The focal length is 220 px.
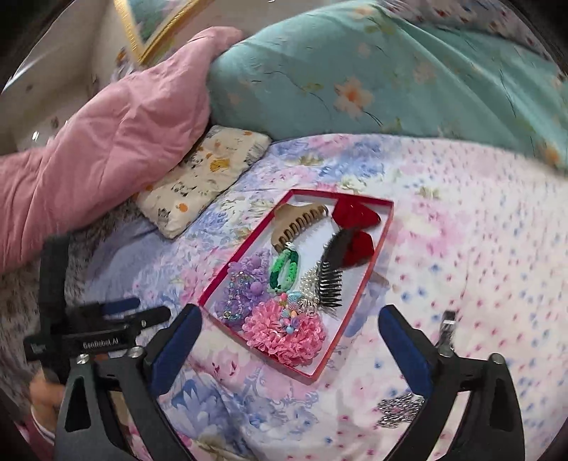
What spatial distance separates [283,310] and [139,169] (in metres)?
0.50

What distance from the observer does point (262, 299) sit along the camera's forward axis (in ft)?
0.96

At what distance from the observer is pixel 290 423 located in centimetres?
18.4

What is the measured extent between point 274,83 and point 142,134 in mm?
397

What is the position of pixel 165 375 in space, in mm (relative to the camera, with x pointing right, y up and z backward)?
(-50, -54, -67)

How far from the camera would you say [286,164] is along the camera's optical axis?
1.896 ft

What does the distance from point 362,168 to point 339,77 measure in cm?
23.9

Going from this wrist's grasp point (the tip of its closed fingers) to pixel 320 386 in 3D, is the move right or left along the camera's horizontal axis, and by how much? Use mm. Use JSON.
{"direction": "right", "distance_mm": 34}

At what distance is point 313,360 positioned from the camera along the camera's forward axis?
220 millimetres

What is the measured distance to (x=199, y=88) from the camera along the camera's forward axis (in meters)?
0.54

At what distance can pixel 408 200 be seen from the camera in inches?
13.75

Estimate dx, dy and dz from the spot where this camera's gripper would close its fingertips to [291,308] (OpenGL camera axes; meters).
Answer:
(0.003, -0.042, -0.124)

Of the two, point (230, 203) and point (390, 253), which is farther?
point (230, 203)

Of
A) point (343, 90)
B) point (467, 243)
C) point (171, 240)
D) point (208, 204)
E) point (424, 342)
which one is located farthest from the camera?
point (208, 204)

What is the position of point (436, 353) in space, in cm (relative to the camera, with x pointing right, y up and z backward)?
(5.9, -4.4, -6.4)

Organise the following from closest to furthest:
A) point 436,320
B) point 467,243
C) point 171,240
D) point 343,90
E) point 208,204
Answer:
1. point 436,320
2. point 467,243
3. point 343,90
4. point 171,240
5. point 208,204

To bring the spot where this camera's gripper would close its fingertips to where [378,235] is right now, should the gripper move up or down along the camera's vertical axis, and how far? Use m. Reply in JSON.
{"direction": "up", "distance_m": 0.047}

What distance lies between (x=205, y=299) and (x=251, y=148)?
1.597 ft

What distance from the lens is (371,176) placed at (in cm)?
42.7

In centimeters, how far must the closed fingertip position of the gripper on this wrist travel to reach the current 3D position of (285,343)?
12.5

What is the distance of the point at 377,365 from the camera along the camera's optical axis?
20.2 cm

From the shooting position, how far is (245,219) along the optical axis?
0.46 metres

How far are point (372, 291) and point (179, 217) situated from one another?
1.544ft

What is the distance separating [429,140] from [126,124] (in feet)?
2.57

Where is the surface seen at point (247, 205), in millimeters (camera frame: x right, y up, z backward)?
(-95, 87, -502)

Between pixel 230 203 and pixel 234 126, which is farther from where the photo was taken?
pixel 234 126

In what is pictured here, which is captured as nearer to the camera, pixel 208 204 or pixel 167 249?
pixel 167 249
